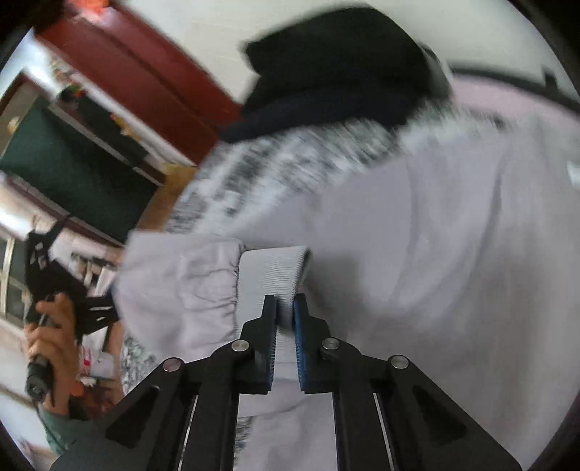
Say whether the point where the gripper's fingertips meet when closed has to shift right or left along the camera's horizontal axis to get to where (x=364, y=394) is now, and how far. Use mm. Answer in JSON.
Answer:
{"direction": "right", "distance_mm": 23}

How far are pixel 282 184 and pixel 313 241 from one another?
9.5 cm

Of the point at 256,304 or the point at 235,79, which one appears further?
the point at 235,79

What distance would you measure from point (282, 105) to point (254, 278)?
270 millimetres

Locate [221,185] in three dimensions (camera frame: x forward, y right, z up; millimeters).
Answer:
(349, -106, 99)

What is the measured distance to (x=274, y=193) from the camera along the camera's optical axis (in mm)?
258

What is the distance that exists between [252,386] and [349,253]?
0.127 metres

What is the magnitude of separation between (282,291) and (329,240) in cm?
7.8

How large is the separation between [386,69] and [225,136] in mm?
317

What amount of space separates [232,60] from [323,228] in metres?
0.580

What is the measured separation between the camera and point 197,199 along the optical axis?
15.09 inches

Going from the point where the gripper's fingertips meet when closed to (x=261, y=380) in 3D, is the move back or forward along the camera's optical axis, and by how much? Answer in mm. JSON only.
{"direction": "back", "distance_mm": 63}

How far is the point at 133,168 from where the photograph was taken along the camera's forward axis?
1.733 meters

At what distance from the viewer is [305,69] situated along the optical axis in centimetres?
24.0

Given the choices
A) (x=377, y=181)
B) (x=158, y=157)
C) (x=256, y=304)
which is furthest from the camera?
(x=158, y=157)

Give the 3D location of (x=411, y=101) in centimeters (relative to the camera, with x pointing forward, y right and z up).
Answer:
(18.1, 14.1, 16.0)

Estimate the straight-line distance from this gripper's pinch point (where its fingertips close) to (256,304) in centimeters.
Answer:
2.1

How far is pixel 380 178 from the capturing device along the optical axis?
18.2 cm

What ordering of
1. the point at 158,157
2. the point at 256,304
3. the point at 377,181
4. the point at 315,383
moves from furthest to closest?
the point at 158,157 → the point at 377,181 → the point at 256,304 → the point at 315,383

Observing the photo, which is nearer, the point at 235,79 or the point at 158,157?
the point at 235,79

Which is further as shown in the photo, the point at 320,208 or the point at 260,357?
the point at 320,208

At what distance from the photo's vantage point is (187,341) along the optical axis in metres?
0.188

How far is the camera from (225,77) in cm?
52.1

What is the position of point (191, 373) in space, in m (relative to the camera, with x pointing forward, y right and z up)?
(0.068, -0.035, -0.048)

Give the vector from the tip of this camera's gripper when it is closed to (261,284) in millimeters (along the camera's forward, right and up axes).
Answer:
(9, -16, 12)

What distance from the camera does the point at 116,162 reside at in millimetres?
1615

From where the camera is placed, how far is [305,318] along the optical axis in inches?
3.90
